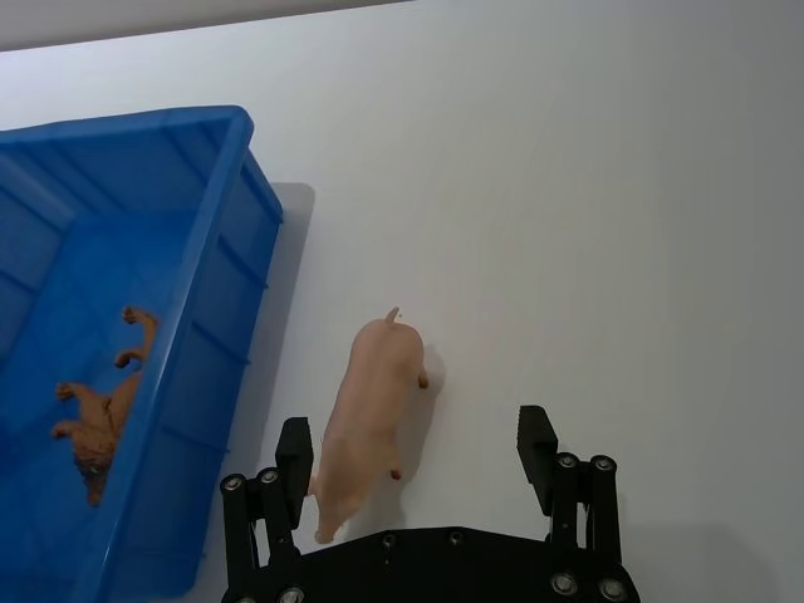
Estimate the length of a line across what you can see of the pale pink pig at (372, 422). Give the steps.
Physical span ≈ 8.6 cm
Opposite edges: (342, 526), (402, 322)
Apparent span = √((402 - 342)² + (526 - 322)²) = 213 px
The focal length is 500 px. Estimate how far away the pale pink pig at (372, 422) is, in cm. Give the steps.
Distance = focal length · physical span / apparent span = 500 · 8.6 / 213 = 20.2 cm
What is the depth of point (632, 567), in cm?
19.5
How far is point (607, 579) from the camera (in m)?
0.100
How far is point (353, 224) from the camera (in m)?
0.305
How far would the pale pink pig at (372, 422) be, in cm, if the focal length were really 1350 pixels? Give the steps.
Distance = focal length · physical span / apparent span = 1350 · 8.6 / 213 = 54.5 cm
